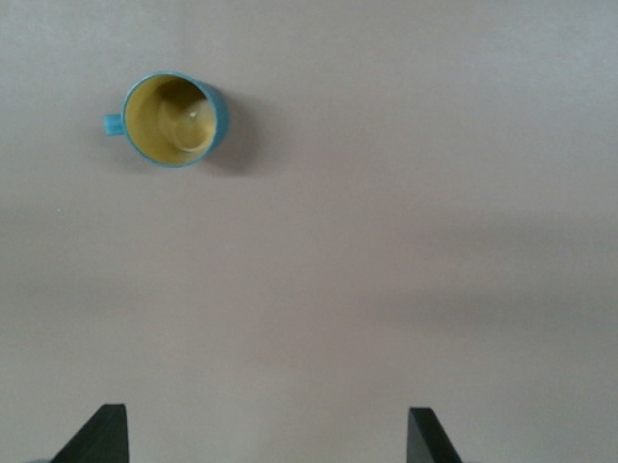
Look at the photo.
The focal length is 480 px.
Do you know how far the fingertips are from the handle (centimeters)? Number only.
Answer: 37.1
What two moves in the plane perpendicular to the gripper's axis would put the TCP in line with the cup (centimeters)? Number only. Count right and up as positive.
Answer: (-12.5, 15.1)
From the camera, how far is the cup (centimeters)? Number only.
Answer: 50.7
